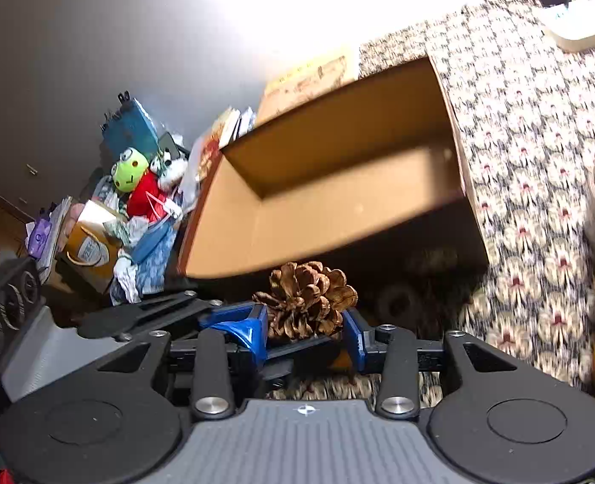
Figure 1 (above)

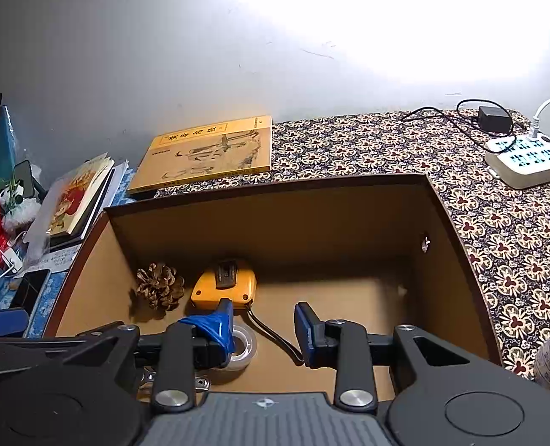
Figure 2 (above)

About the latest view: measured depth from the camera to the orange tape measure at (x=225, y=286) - 11.9 inches
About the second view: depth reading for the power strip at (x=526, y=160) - 14.0 inches
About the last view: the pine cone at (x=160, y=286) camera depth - 11.6 inches
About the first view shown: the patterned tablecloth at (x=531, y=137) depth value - 10.3 inches
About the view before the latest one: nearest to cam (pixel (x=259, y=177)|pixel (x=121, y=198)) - pixel (x=259, y=177)
